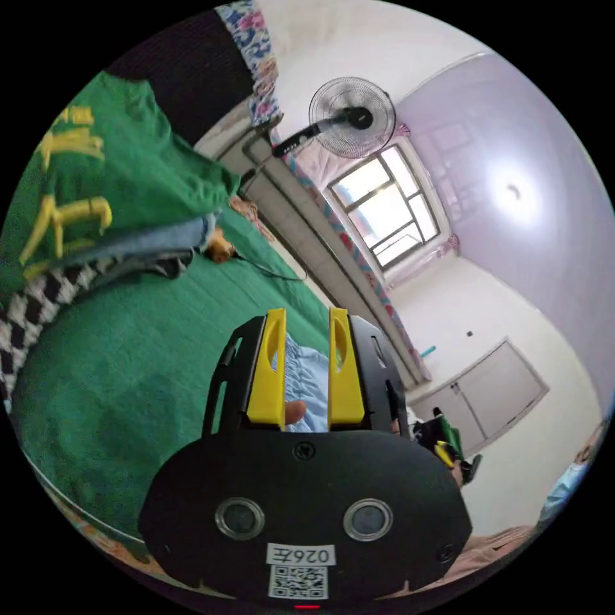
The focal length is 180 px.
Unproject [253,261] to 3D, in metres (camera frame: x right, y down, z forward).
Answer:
(-0.170, -0.155, 0.512)

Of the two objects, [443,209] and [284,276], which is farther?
[443,209]

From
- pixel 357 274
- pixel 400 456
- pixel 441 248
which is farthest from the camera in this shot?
pixel 441 248

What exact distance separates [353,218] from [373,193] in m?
0.687

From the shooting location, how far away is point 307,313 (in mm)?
645

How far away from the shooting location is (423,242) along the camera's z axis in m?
3.557

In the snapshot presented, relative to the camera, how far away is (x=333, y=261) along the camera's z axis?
57.88 inches

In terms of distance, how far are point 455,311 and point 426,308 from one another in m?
0.643

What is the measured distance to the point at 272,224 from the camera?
1.290m

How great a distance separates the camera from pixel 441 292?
3.309 metres

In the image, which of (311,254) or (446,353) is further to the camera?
(446,353)

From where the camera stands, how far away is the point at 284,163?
3.421ft

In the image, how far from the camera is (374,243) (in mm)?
3680

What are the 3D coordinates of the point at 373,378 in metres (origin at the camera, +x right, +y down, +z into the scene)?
(0.028, 0.029, 0.075)

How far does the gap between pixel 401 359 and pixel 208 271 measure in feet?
8.117

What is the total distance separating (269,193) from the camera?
1.160 metres

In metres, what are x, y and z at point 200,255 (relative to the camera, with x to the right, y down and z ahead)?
(-0.227, -0.119, 0.322)

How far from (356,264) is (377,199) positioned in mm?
2708

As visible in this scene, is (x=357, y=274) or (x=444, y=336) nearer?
(x=357, y=274)

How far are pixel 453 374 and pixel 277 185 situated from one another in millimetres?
3362

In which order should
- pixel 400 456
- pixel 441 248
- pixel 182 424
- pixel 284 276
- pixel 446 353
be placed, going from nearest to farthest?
pixel 400 456 → pixel 182 424 → pixel 284 276 → pixel 446 353 → pixel 441 248

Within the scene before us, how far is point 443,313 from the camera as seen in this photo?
9.879 ft

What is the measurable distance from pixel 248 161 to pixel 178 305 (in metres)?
1.419
